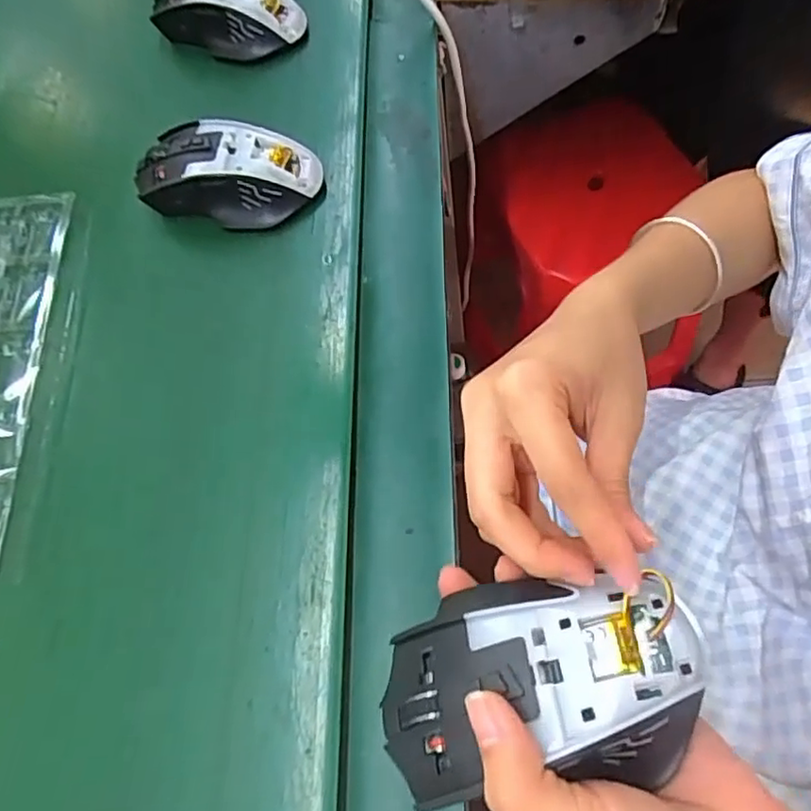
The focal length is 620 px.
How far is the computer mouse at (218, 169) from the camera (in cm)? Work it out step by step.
Edge pixels: (142, 157), (321, 196)
Actual size ~ 11.8 cm
Size in the image = sqrt((321 - 142)**2 + (196 - 157)**2) = 183 px
Distance = focal length * actual size / size in the image = 620 * 11.8 / 183 = 40.0 cm
